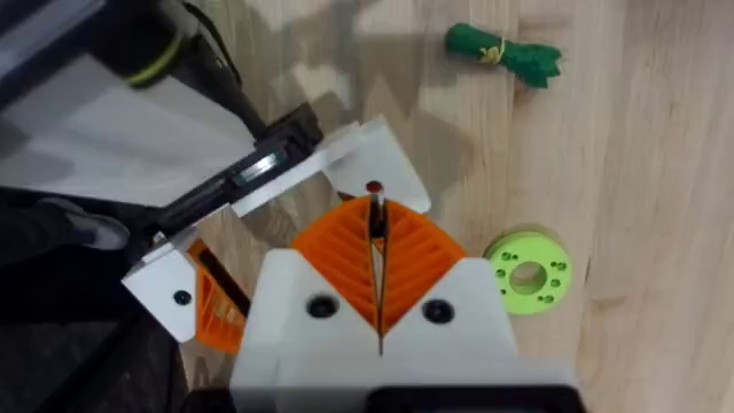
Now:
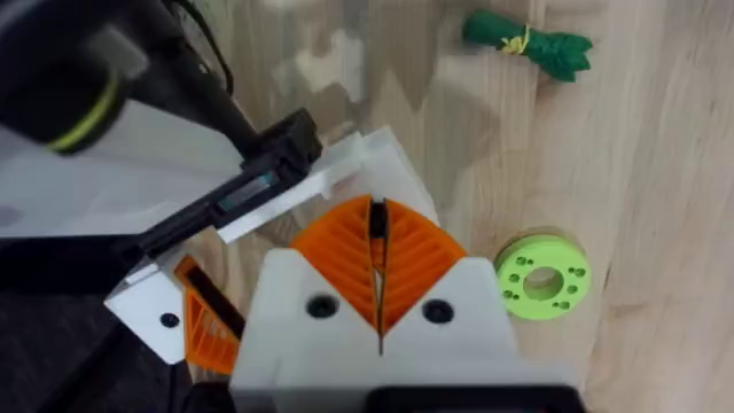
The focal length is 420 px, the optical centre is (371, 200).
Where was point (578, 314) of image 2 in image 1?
[562, 308]
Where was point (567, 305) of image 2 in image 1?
[551, 299]
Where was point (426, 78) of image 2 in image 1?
[413, 86]
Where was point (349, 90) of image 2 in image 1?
[342, 98]
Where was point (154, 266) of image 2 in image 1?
[169, 245]
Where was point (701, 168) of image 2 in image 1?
[666, 166]
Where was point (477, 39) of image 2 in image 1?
[458, 49]
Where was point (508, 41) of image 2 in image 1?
[486, 51]
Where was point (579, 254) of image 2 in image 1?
[560, 249]
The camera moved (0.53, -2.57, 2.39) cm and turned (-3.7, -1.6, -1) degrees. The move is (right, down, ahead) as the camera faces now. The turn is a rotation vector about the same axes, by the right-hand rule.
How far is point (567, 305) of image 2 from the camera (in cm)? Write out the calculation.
In image 1: (551, 299)
Lens distortion: small
With the camera's turn undone = (551, 299) rotated by (3.7, 1.6, 1) degrees = (561, 275)
Disparity in y = 275 − 305 = -30 px
Pixels from centre = 275 − 200 = 75 px
Depth = (focal length × move down − pixels from centre × move ahead) ÷ disparity = (420 × (-2.57) − 75 × 2.39) ÷ (-30) = (-1079.4 − 179.25) ÷ (-30) = -1258.65 ÷ (-30) = 42.0 cm
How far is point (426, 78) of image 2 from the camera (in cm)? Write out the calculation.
In image 1: (413, 86)
Lens distortion: small
With the camera's turn undone = (413, 86) rotated by (3.7, 1.6, 1) degrees = (428, 57)
Disparity in y = 57 − 78 = -21 px
Pixels from centre = 57 − 200 = -143 px
Depth = (focal length × move down − pixels from centre × move ahead) ÷ disparity = (420 × (-2.57) − (-143) × 2.39) ÷ (-21) = (-1079.4 − (-341.77)) ÷ (-21) = -737.63 ÷ (-21) = 35.1 cm
